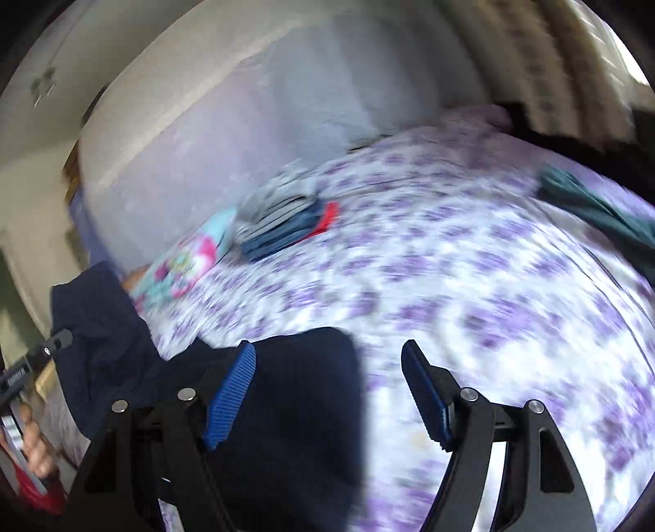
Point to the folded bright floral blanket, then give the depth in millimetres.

(184, 262), 639 millimeters

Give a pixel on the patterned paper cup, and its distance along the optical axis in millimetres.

I don't see a patterned paper cup.

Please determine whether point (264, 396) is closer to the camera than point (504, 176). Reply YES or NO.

YES.

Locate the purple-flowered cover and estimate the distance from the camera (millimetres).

(491, 307), 195 millimeters

